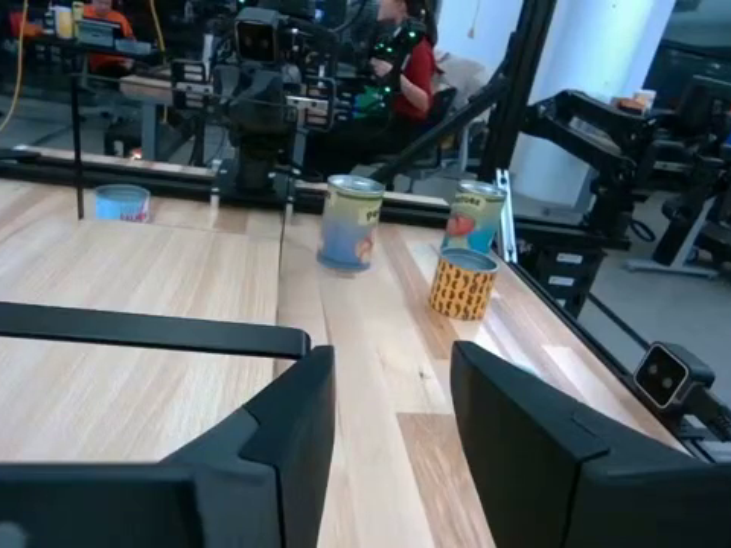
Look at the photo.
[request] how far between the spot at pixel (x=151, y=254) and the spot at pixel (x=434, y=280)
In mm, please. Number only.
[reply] 286
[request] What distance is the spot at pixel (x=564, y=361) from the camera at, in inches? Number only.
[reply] 19.1
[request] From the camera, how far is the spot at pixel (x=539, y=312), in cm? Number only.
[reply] 57.5
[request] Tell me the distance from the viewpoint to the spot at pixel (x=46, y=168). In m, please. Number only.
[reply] 0.670
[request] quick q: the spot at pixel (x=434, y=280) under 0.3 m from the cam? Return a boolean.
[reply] false
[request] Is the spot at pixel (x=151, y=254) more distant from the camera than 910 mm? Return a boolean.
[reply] false
